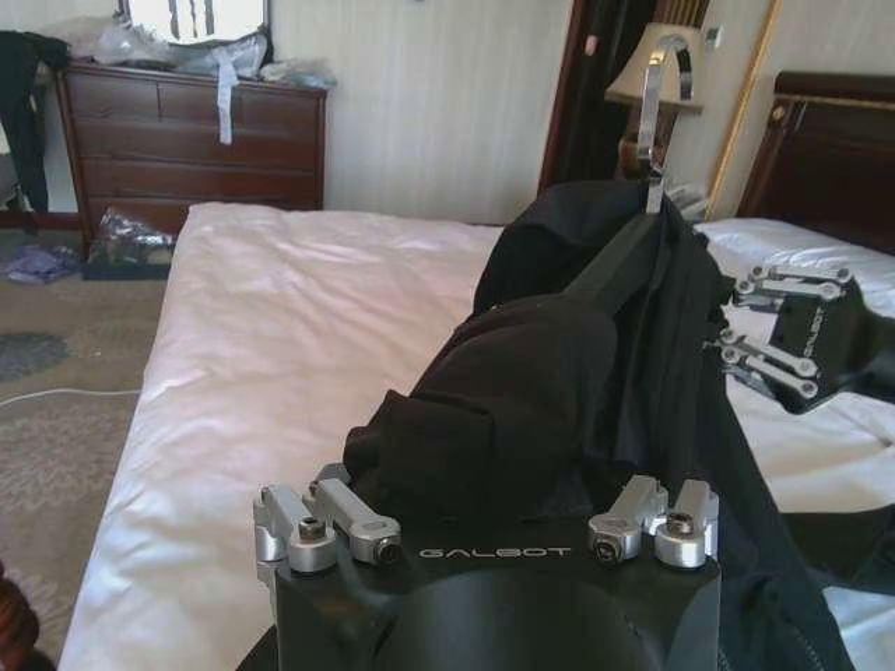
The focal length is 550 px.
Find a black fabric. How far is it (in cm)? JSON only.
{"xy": [23, 49], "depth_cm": 208.0}
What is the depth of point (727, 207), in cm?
241.9
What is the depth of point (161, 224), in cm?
276.6
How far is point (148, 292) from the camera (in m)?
2.449
